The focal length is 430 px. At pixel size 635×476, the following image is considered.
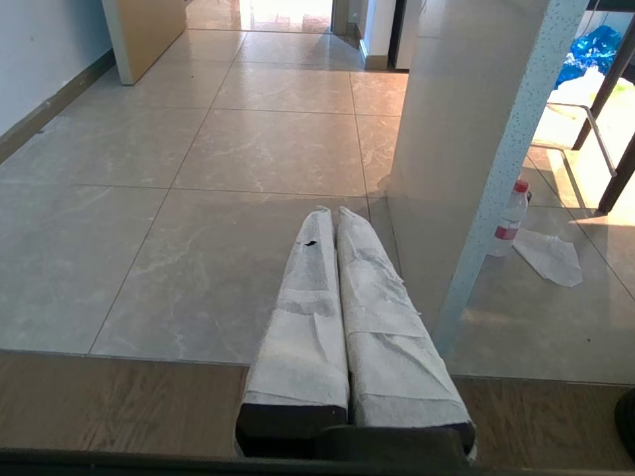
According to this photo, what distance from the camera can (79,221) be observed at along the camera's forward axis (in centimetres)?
119.0

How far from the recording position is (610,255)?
3.987ft

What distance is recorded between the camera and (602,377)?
906 mm

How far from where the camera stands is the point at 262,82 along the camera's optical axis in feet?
6.91

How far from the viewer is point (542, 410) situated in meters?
0.84

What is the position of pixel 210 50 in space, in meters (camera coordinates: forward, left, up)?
(2.459, 0.626, 1.086)

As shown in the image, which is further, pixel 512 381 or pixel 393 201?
pixel 393 201

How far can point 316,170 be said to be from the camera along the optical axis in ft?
4.87

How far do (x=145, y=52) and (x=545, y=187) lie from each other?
1.89 m

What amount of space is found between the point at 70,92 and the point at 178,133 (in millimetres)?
602

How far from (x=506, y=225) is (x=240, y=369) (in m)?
0.74

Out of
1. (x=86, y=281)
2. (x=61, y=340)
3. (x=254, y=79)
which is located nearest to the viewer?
(x=61, y=340)

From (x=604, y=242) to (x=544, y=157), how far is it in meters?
0.50

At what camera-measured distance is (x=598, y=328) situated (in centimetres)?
101.0

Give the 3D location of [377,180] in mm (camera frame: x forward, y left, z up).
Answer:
(1450, -194, 190)

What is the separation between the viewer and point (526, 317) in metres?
1.02

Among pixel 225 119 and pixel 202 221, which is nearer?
pixel 202 221

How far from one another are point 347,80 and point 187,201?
1.25 m

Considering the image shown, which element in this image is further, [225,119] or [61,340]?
[225,119]

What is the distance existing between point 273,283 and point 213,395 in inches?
12.62

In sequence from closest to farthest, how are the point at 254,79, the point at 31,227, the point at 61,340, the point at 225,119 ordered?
the point at 61,340 → the point at 31,227 → the point at 225,119 → the point at 254,79

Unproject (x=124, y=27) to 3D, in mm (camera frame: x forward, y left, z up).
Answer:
(1848, 856, 932)

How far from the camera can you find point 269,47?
2.55 meters
